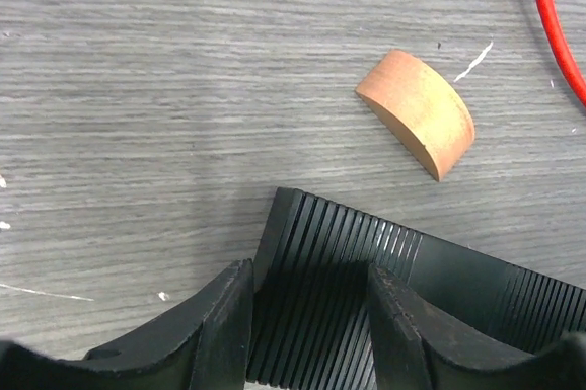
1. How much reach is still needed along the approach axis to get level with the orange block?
Looking down the gripper's axis, the fingertips are behind the orange block by 6.0 centimeters.
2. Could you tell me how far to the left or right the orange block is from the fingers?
Laterally, the orange block lies away from the gripper tips by 3.8 centimeters to the right.
